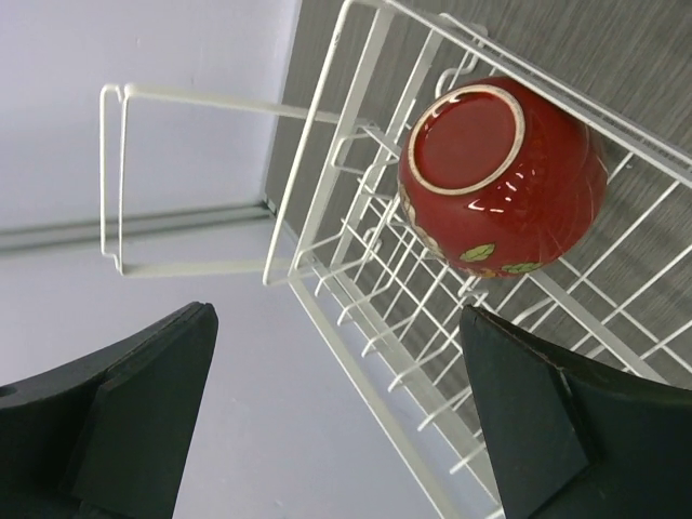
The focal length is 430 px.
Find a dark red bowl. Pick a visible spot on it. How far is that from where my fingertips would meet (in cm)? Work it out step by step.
Where the fingertips would meet: at (337, 313), depth ≈ 14.9 cm
Dark red bowl: at (503, 175), depth ≈ 19.4 cm
Ahead = object depth - fingertip depth = 19.4 - 14.9 = 4.5 cm
Right of the fingertips ≈ 7.5 cm
Down from the fingertips ≈ -5.8 cm
Distance = sqrt(ahead^2 + right^2 + down^2) = sqrt(4.5^2 + 7.5^2 + (-5.8)^2) = 10.5 cm
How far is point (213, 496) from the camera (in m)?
0.387
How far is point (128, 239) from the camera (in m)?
0.590
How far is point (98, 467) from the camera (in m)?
0.078
